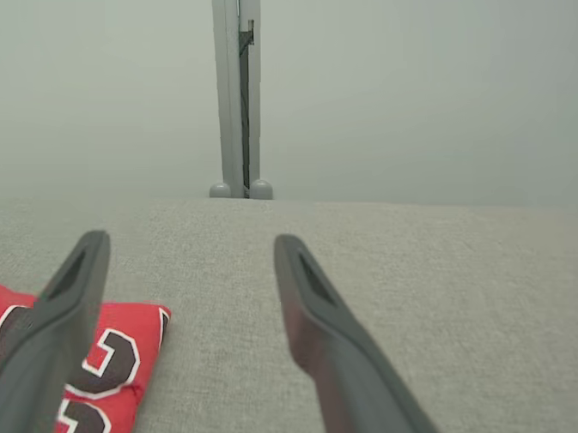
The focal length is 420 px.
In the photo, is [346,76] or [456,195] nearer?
[346,76]

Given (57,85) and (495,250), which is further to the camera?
(57,85)

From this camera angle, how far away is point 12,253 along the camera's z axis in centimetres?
31.6

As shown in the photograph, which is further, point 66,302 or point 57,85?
point 57,85

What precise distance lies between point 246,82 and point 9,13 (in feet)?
1.281

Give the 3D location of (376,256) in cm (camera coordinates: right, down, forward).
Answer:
(6.4, 3.1, 33.9)

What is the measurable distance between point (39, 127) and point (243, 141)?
0.366 m

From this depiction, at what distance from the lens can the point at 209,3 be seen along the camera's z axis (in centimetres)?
57.8

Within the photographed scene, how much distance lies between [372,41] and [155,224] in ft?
1.370

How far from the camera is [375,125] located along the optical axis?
2.202 feet

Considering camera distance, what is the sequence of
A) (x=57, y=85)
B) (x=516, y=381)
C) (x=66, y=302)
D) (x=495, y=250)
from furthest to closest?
(x=57, y=85)
(x=495, y=250)
(x=516, y=381)
(x=66, y=302)

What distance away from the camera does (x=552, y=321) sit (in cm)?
29.1

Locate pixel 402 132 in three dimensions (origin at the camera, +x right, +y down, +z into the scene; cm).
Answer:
(16.4, -12.7, 67.6)

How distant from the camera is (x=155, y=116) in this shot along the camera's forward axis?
0.656m

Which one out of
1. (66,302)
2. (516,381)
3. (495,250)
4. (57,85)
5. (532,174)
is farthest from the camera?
(532,174)

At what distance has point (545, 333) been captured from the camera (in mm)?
281

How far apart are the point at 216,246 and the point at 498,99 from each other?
1.639 ft

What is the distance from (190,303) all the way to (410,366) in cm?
13.7

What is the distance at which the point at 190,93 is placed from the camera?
25.09 inches

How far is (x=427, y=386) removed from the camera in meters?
0.238

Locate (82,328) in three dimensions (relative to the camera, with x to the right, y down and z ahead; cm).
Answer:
(-4.0, 2.2, 7.6)

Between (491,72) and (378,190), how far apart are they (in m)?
0.221

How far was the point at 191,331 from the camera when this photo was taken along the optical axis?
25.4cm
